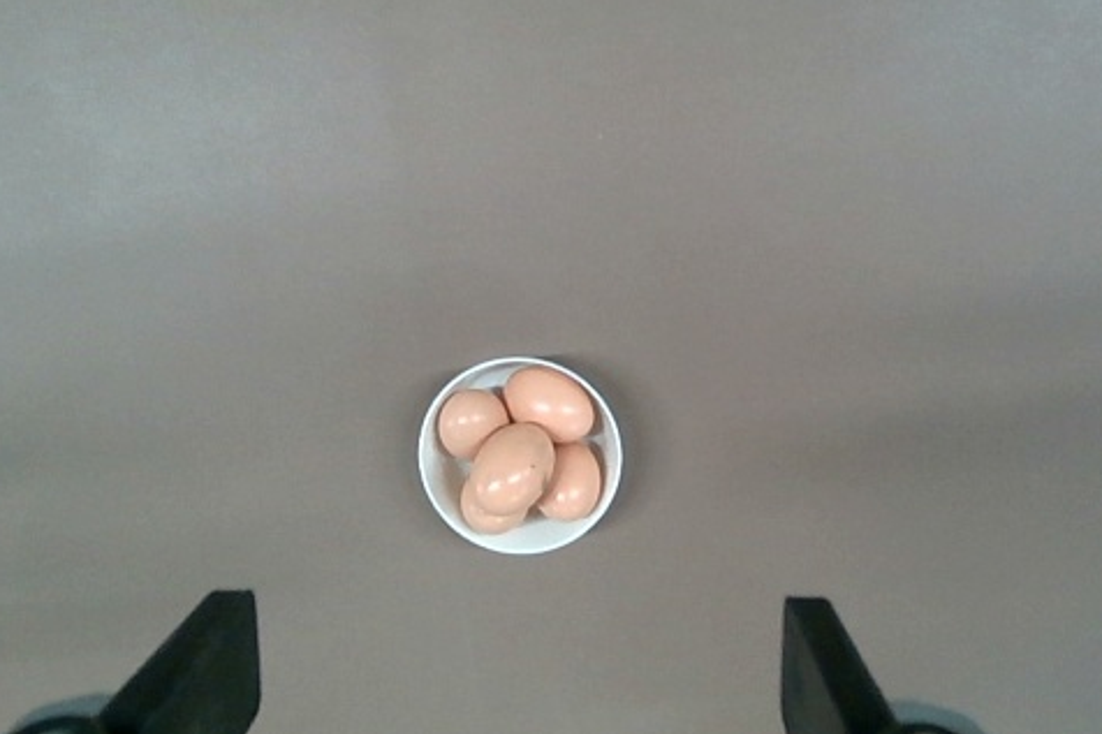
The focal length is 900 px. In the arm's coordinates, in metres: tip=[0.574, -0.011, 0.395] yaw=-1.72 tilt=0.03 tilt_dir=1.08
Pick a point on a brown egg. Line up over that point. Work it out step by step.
Brown egg: pixel (517, 459)
Spot straight below the gripper: (584, 319)
Offset right in the picture ≈ -0.036 m
Offset up in the picture ≈ -0.068 m
Picture right, in the arm's axes = (cos(yaw), sin(yaw)) = (cos(-1.72), sin(-1.72)) = (-0.149, -0.989)
Picture up, in the arm's axes = (-sin(yaw), cos(yaw)) = (0.989, -0.149)
Move = offset right × picture right + offset up × picture up = -0.036 × (-0.149, -0.989) + (-0.068) × (0.989, -0.149) = (-0.062, 0.046) m
Target = tip + move = (0.574, -0.011) + (-0.062, 0.046) = (0.512, 0.035) m
Distance to move = √((-0.062)² + 0.046²) = 0.077 m
Lined up to begin with (within 0.02 m)? 0.077 ≥ 0.02, so no
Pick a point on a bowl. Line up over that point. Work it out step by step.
Bowl: pixel (445, 473)
Spot straight below the gripper: (584, 319)
Offset right in the picture ≈ -0.085 m
Offset up in the picture ≈ -0.089 m
Picture right, in the arm's axes = (cos(yaw), sin(yaw)) = (cos(-1.72), sin(-1.72)) = (-0.149, -0.989)
Picture up, in the arm's axes = (-sin(yaw), cos(yaw)) = (0.989, -0.149)
Move = offset right × picture right + offset up × picture up = -0.085 × (-0.149, -0.989) + (-0.089) × (0.989, -0.149) = (-0.075, 0.097) m
Target = tip + move = (0.574, -0.011) + (-0.075, 0.097) = (0.499, 0.086) m
Distance to move = √((-0.075)² + 0.097²) = 0.123 m
Lined up to begin with (within 0.02 m)? 0.123 ≥ 0.02, so no
